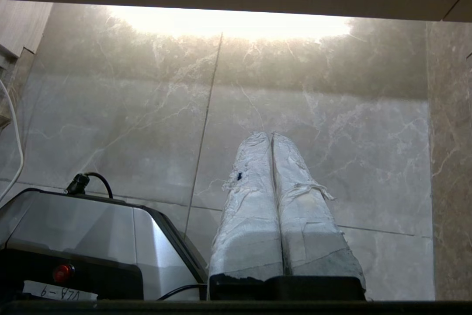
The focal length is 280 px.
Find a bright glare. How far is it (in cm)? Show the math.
Pixel: (175, 22)
Edges: (122, 19), (350, 30)
Size in the image = √((350 - 122)² + (30 - 19)²) = 228 px
Physical size ≈ 68.5 cm
Depth = focal length × physical size / size in the image = 280 × 68.5 / 228 = 84.1 cm
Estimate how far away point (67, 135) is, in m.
0.785
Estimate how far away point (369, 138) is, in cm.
70.3
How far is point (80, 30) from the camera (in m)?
0.878
